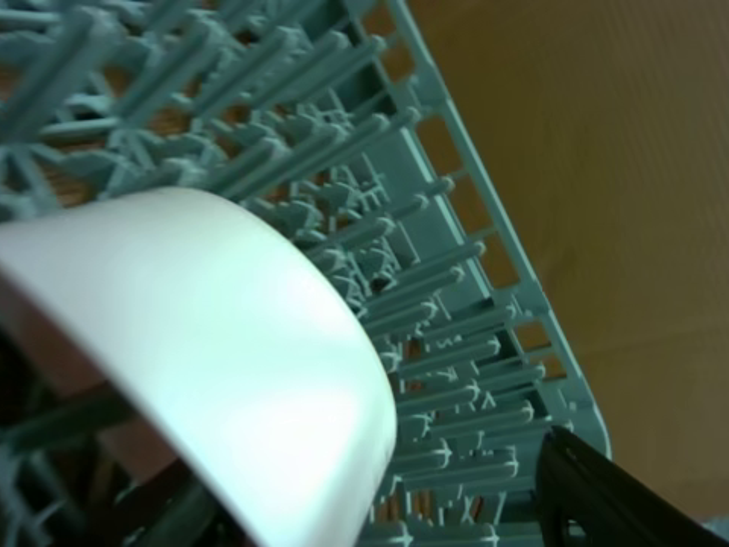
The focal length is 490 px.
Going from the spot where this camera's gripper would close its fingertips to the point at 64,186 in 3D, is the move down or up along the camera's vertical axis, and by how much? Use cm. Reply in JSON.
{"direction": "up", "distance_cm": 7.2}

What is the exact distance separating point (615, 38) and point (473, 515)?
0.41 m

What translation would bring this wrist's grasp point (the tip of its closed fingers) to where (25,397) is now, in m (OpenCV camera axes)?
(-0.126, 0.010, 0.088)

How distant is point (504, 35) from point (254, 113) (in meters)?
0.27

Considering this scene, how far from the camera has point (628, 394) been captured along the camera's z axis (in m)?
0.51

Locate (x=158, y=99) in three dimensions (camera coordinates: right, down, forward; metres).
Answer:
(-0.092, -0.078, 0.226)

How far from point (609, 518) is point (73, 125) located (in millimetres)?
245

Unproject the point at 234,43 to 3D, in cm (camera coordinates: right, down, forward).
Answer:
(-8.3, -14.8, 31.9)

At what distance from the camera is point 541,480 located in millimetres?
91

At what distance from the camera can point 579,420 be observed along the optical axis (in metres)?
0.41

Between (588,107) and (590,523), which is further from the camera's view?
(588,107)

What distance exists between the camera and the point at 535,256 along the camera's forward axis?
0.51 meters

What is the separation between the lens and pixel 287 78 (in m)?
0.31

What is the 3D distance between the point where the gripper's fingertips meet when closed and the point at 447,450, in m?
0.25

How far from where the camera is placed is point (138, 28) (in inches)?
10.61

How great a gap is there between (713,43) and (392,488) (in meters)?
0.42

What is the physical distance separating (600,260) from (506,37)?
0.23m

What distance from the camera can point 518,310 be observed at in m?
0.40

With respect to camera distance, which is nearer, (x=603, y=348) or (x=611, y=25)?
(x=611, y=25)

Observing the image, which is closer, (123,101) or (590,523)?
(590,523)

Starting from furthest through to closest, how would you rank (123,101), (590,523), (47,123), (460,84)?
(460,84), (123,101), (47,123), (590,523)

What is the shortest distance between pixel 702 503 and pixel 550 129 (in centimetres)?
43.0

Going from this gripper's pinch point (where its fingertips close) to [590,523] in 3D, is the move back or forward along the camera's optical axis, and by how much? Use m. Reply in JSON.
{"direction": "back", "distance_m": 0.025}

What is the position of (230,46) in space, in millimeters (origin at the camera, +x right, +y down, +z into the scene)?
(-83, -141, 310)

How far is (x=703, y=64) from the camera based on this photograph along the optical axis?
38.9cm

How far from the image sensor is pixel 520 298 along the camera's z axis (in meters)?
0.40

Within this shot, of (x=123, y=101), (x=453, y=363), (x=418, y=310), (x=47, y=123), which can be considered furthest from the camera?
(x=453, y=363)
